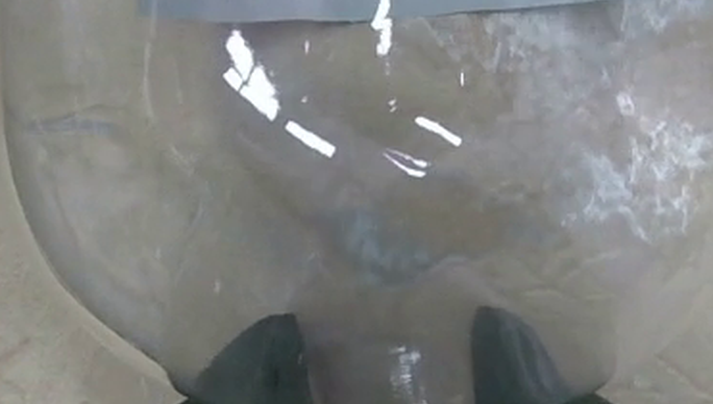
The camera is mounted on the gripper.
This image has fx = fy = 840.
- Taking depth into account, what's the distance between the point at (446, 154) and the point at (519, 14)?
1: 1.5 centimetres
2: 2.7 centimetres
- 2
- Taking depth into account, what's the distance between the point at (20, 66) and the point at (300, 49)?
1: 0.9 centimetres
2: 3.0 centimetres
3: 5.5 centimetres
4: 1.7 centimetres
- 3
- Taking depth into account, what's the distance between the point at (12, 158) and the point at (360, 156)?
1: 12.0 centimetres
2: 6.8 centimetres
- 2
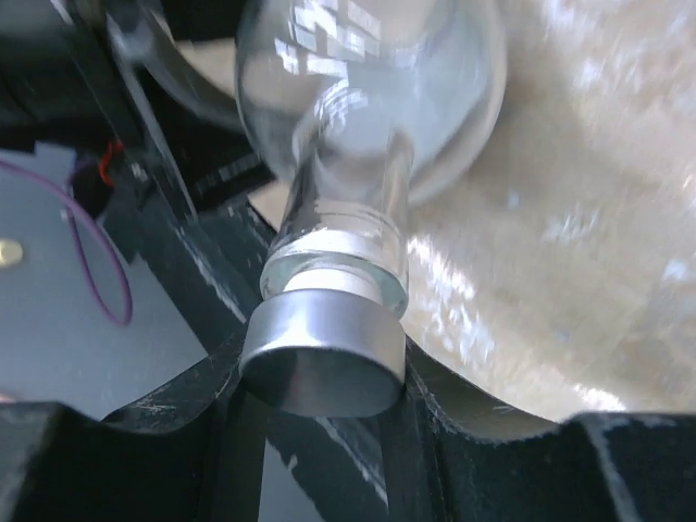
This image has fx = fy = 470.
- Taking depth into account, what's the distance between the point at (393, 369) and the point at (165, 299)?
1: 123.9 centimetres
2: 33.9 centimetres
3: 64.8 centimetres
- 2
- Taking depth into account, what's the distance between the point at (643, 38) and the point at (311, 299)?
1: 20.9 centimetres
2: 35.0 centimetres
- 1
- Taking depth into account, what's the distance between the point at (512, 427) and the point at (50, 190)?
1: 38.7 centimetres
2: 58.6 centimetres
- 2
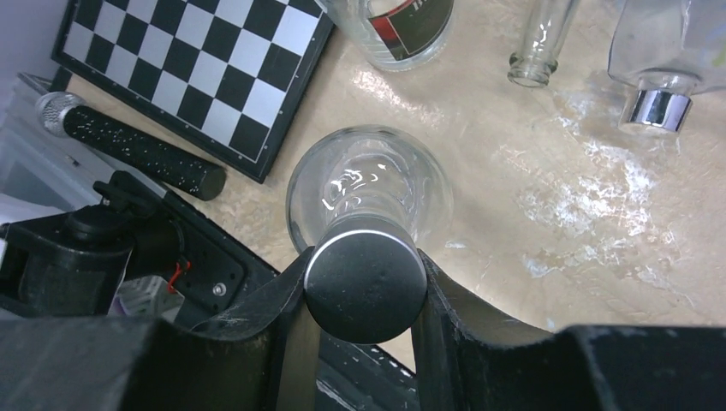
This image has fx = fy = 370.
- Taking depth into account, what's the distance between the point at (606, 57) and the point at (102, 281)?
1: 42.8 centimetres
2: 11.8 centimetres
3: 22.5 centimetres
- 1
- Taking depth into account, what's the distance between the point at (690, 80) and the point at (365, 98)?
1: 9.2 centimetres
2: 14.6 centimetres
3: 23.2 centimetres
- 3
- Taking depth into account, what's the distance between the point at (319, 84) and the point at (15, 212)?
1: 126.7 centimetres
2: 26.4 centimetres
3: 12.1 centimetres
4: 57.9 centimetres
- 2
